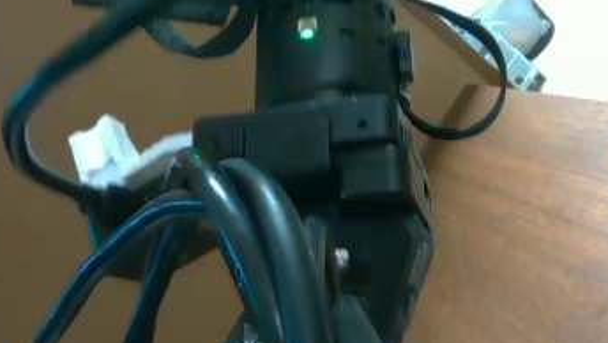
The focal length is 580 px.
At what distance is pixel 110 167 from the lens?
21.7 centimetres

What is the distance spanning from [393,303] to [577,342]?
1.301ft

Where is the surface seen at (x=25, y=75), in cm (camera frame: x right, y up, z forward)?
(-34.8, 12.1, 71.4)

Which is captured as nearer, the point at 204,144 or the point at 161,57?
the point at 204,144

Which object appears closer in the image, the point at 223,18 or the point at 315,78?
the point at 315,78

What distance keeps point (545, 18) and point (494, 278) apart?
6.242 feet

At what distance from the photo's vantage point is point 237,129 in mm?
172

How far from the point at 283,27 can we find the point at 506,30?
2.12 meters

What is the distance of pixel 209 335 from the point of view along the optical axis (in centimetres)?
86.5

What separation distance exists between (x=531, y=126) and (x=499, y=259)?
0.586 ft

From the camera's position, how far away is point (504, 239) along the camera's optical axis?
0.64 metres

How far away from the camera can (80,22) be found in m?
0.71

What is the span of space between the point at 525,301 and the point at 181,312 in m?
0.49

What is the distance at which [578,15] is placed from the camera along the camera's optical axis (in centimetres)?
213.6

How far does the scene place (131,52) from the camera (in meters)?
0.74

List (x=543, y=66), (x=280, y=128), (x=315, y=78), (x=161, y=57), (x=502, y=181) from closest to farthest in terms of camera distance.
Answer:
(x=280, y=128), (x=315, y=78), (x=502, y=181), (x=161, y=57), (x=543, y=66)

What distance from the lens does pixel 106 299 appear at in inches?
31.94

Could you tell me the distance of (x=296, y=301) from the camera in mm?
79

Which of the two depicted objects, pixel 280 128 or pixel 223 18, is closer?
pixel 280 128

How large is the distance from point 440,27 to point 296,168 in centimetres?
73.5

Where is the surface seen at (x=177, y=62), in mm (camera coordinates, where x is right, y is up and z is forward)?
(-168, 145, 758)

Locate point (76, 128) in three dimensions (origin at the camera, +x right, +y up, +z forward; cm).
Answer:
(-29.3, 5.7, 74.4)

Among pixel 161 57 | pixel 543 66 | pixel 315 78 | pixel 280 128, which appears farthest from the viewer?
pixel 543 66
